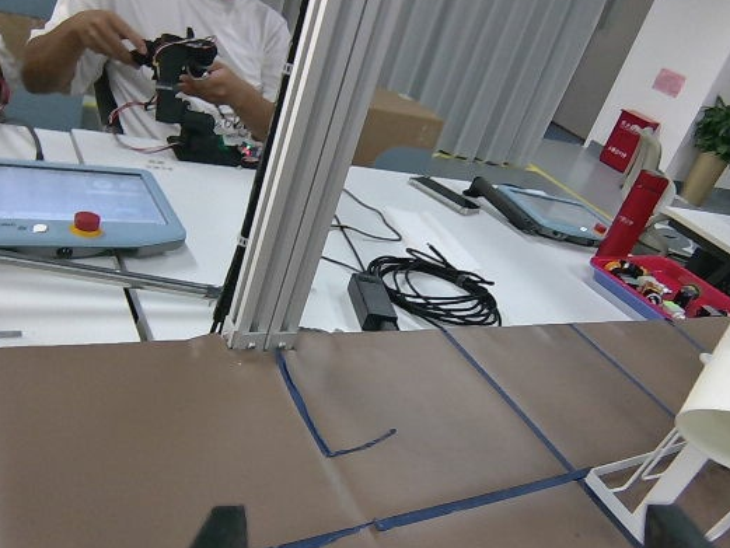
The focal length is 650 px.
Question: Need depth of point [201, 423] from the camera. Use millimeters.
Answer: 526 mm

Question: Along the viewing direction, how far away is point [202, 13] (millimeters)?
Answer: 1458 mm

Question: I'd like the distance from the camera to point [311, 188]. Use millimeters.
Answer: 546 mm

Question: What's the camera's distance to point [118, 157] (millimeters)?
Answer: 1075 mm

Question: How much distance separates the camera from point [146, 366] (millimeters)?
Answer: 562 mm

